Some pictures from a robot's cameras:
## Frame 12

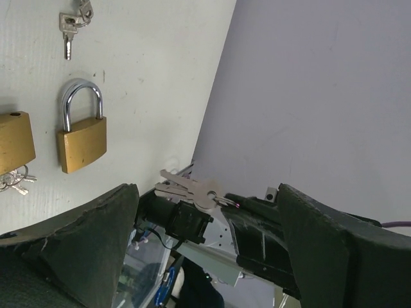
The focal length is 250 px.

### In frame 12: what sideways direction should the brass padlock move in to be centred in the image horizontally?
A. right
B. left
A. right

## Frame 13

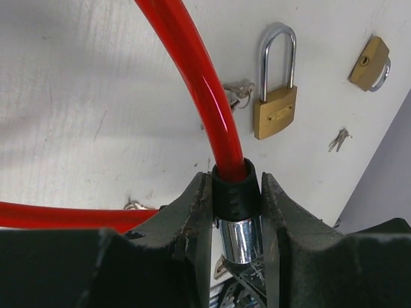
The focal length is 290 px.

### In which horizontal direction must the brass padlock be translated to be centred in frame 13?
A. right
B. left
B. left

